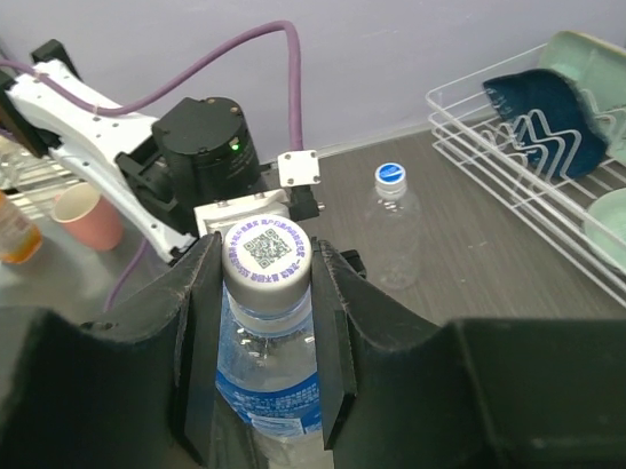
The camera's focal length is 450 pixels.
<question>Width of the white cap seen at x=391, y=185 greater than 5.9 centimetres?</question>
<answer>No</answer>
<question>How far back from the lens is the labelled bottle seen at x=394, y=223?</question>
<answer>~49.8 centimetres</answer>
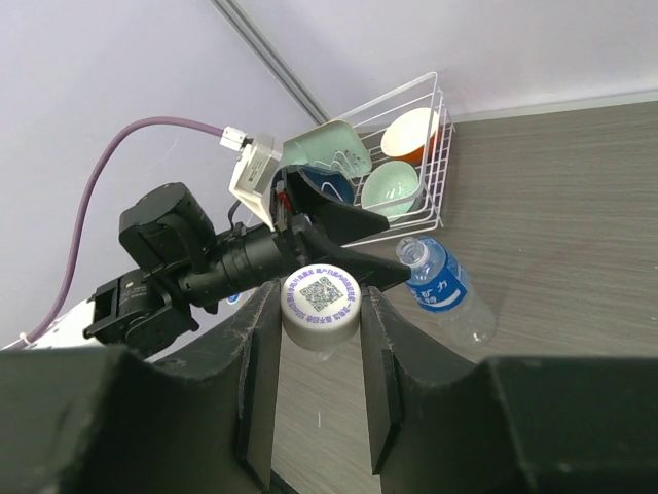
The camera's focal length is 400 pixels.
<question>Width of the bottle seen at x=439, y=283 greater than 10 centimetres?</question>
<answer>No</answer>
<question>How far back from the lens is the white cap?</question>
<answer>~14.0 centimetres</answer>
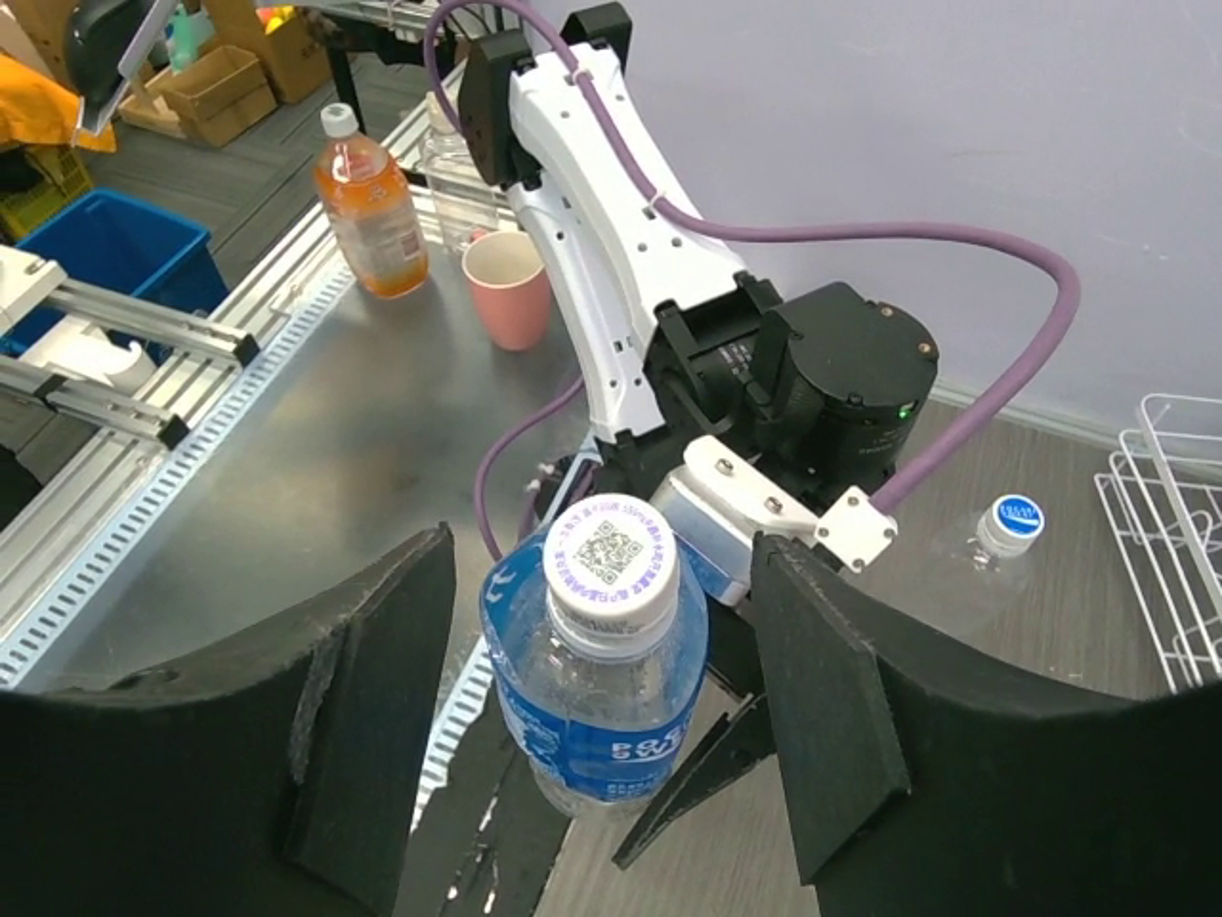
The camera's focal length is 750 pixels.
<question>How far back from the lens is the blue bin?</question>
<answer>~157.0 centimetres</answer>
